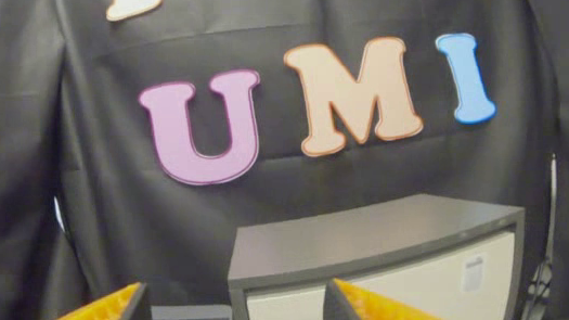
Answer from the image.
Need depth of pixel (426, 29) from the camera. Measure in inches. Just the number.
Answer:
29.9
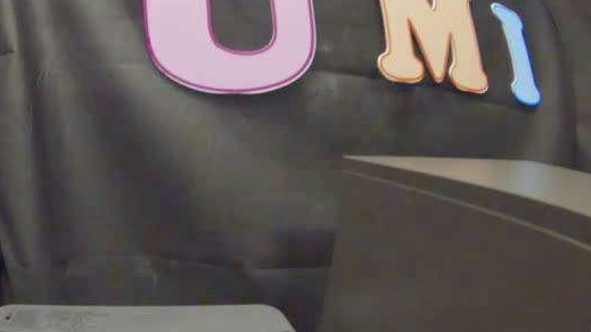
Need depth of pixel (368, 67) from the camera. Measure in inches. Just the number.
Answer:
14.6
